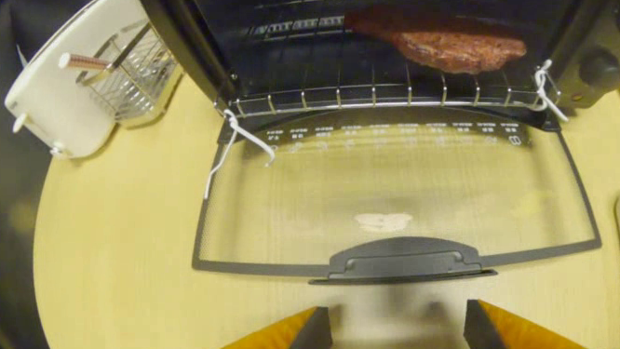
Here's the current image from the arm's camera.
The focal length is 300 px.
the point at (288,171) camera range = 0.231 m
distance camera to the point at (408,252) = 0.151 m
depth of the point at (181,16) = 0.148 m
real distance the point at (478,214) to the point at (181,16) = 0.246 m
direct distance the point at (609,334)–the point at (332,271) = 0.220 m
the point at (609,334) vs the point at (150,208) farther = the point at (150,208)
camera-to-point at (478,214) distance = 0.179 m
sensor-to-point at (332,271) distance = 0.155 m
